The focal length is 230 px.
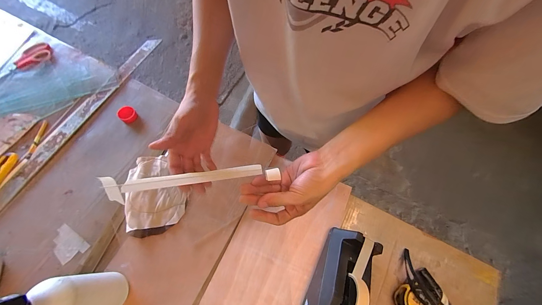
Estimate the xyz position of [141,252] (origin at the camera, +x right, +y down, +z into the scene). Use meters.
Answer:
(-0.258, 0.199, 0.457)

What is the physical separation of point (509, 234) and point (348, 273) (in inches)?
57.18

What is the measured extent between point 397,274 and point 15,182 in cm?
84.8

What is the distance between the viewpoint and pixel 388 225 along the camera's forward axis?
19.98 inches

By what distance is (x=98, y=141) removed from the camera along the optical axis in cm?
56.2

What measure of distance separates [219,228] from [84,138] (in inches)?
15.90

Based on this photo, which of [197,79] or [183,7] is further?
[183,7]

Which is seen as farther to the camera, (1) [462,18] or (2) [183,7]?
(2) [183,7]

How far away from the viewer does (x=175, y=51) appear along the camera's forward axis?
173.8 cm

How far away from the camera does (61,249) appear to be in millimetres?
460

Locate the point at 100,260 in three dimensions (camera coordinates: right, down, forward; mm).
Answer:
(-335, 213, 452)

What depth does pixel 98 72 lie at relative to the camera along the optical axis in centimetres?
63.7

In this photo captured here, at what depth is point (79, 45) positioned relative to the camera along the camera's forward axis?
5.712 feet

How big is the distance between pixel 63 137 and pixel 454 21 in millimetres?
758

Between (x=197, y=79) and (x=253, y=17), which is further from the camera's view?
(x=197, y=79)

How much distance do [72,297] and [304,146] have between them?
56.7 centimetres

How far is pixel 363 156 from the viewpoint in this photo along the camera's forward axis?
0.319m

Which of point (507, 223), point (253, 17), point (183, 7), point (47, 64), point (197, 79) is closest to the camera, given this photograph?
point (253, 17)

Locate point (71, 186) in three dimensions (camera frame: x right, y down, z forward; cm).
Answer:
(-44.6, 7.6, 51.4)

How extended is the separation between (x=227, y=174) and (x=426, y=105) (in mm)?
293

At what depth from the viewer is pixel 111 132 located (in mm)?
576

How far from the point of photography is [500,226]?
126.0cm

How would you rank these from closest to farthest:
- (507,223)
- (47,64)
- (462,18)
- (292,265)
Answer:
(462,18) < (292,265) < (47,64) < (507,223)
